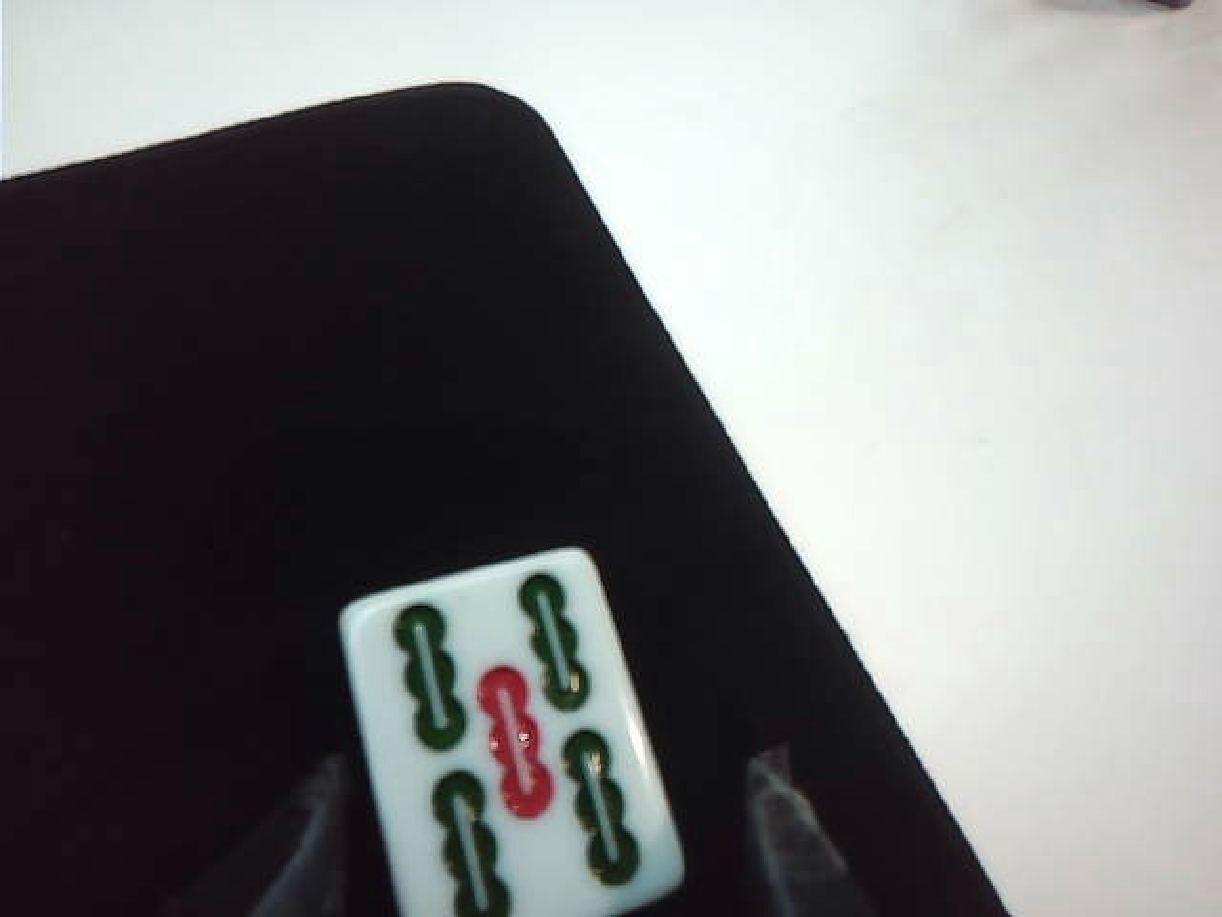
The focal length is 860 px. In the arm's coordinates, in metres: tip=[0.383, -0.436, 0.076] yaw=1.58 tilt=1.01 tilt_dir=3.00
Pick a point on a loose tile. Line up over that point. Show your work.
Loose tile: at (510, 742)
Going straight down, the gripper lands at: (530, 815)
Offset right in the image ≈ -0.003 m
Offset up in the image ≈ 0.008 m
Image right, in the arm's axes = (cos(yaw), sin(yaw)) = (cos(1.58), sin(1.58)) = (-0.009, 1.000)
Image up, in the arm's axes = (-sin(yaw), cos(yaw)) = (-1.000, -0.009)
Move = offset right · image right + offset up · image up = -0.003 · (-0.009, 1.000) + 0.008 · (-1.000, -0.009) = (-0.008, -0.003) m
New position = tip + move = (0.383, -0.436) + (-0.008, -0.003) = (0.375, -0.439) m
Length of the move = √((-0.008)² + (-0.003)²) = 0.009 m
Lined up to begin with (within 0.02 m)? 0.009 < 0.02, so yes
